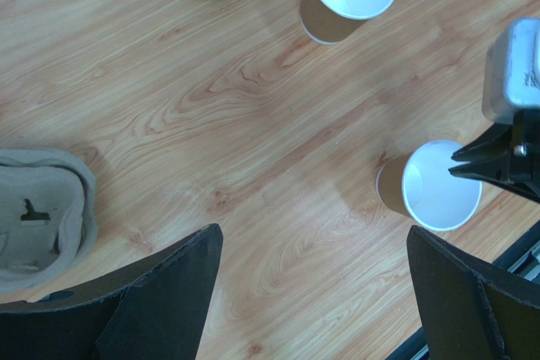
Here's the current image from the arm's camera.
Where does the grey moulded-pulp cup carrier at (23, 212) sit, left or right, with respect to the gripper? left
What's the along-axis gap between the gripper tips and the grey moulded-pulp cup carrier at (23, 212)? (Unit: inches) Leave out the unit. 3.5
